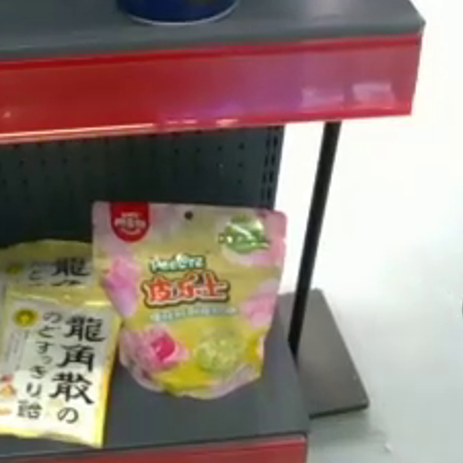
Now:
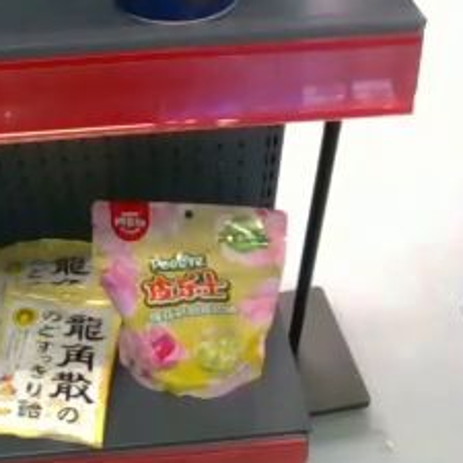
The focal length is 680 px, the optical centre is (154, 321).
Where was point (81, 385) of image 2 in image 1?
[81, 386]
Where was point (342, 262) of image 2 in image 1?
[343, 262]
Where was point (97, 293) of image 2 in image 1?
[97, 294]
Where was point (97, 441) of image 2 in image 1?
[97, 441]
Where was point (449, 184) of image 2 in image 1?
[449, 185]
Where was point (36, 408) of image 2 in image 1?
[35, 408]
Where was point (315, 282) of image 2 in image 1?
[315, 284]
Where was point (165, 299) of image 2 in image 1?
[165, 300]
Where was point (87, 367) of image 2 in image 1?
[87, 367]
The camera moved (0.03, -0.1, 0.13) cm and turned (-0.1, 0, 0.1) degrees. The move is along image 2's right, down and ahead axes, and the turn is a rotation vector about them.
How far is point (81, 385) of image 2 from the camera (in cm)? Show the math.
In image 1: (81, 386)
Lens distortion: small
Without the rotation = (81, 386) rotated by (0.1, 0, -0.1) degrees = (81, 385)
Parallax in x = 81 − 81 = 0 px, too small to triangulate
Depth ≈ 68.9 cm
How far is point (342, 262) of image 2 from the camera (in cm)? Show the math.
In image 1: (343, 262)
Lens distortion: small
Without the rotation = (343, 262) rotated by (0.1, 0, -0.1) degrees = (343, 260)
Parallax in y = 260 − 262 = -2 px, too small to triangulate
Depth ≈ 151.6 cm
